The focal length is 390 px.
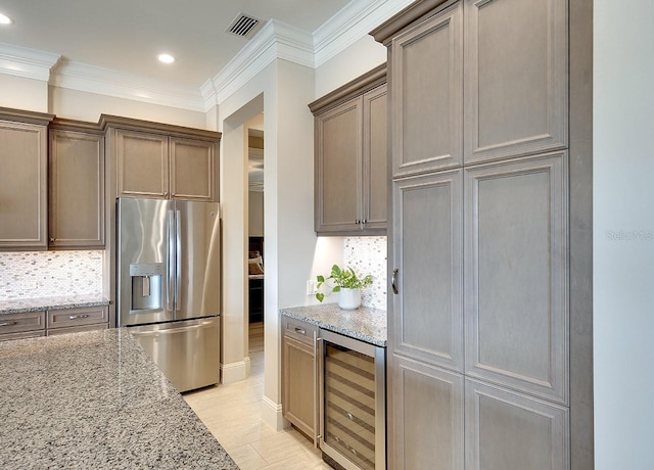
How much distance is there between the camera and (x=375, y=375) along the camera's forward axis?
210 cm

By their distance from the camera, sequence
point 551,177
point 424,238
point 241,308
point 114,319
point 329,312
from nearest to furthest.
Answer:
point 551,177, point 424,238, point 329,312, point 114,319, point 241,308

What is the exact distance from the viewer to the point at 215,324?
3836mm

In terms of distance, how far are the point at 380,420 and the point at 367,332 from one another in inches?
18.0

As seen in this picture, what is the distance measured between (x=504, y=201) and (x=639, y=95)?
1.72 feet

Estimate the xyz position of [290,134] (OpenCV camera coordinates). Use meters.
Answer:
(-0.29, -0.80, 3.08)

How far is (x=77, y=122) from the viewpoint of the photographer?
354cm

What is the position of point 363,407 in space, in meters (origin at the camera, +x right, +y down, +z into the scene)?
(0.21, 1.00, 2.24)

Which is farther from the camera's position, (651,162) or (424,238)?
(424,238)

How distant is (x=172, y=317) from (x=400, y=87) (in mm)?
2856

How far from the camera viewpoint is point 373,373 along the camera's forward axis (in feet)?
7.04

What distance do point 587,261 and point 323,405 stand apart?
186 cm

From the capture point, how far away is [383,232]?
2.51 metres

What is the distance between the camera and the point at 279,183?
9.88 ft

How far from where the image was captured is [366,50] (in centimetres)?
281

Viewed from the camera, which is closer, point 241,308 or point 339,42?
point 339,42

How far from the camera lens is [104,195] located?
366 cm

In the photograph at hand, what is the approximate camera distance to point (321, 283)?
313cm

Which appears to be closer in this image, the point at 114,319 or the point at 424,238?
the point at 424,238

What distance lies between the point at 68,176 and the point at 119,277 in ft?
3.54

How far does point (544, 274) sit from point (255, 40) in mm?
2824

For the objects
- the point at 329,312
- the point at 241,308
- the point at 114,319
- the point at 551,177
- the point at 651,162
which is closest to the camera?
the point at 651,162

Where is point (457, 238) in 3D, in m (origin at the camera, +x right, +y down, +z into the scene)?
(0.56, 0.02, 1.68)
